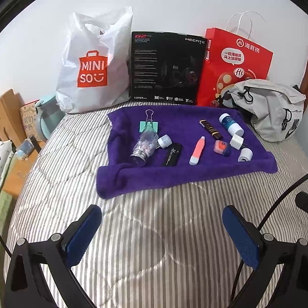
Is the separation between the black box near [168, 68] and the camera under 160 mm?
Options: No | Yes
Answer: No
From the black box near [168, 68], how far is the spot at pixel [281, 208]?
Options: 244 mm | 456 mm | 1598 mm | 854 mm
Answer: 456 mm
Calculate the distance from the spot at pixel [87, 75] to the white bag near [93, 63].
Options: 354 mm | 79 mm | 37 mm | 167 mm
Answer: 37 mm
